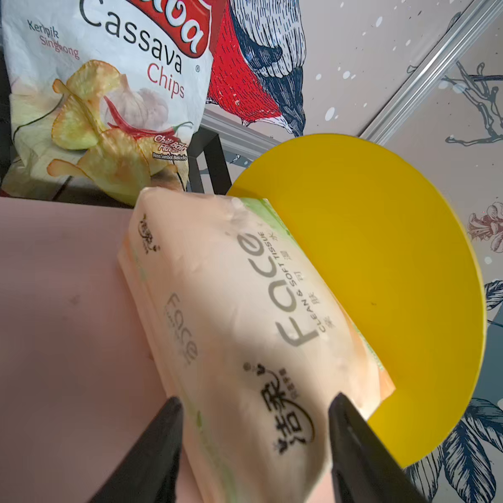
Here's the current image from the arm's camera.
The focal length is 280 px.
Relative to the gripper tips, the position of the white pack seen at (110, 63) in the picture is higher.
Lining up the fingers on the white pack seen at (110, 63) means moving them 10.8 centimeters to the left and 10.6 centimeters up.
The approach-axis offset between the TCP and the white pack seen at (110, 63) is 18.0 centimeters.
